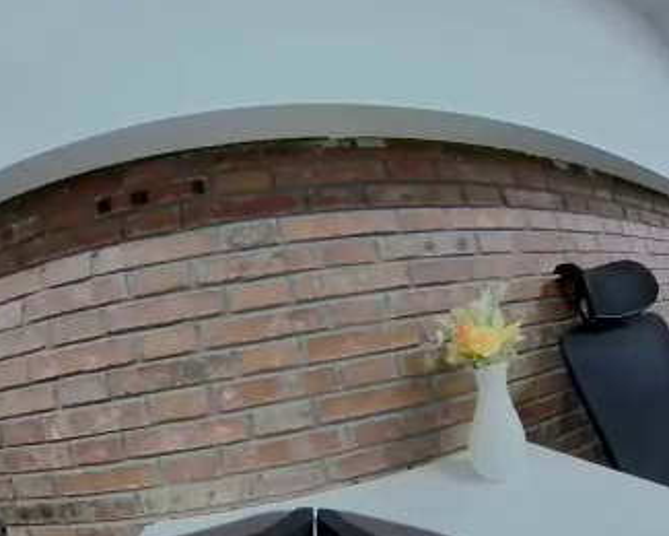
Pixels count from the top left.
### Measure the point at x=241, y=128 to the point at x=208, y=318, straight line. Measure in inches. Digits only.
13.6

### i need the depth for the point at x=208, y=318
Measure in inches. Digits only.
21.1

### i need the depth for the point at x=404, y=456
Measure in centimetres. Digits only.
54.0

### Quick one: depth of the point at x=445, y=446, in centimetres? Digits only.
56.5

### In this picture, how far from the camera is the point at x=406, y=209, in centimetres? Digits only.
68.4

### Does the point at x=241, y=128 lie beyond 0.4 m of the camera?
yep

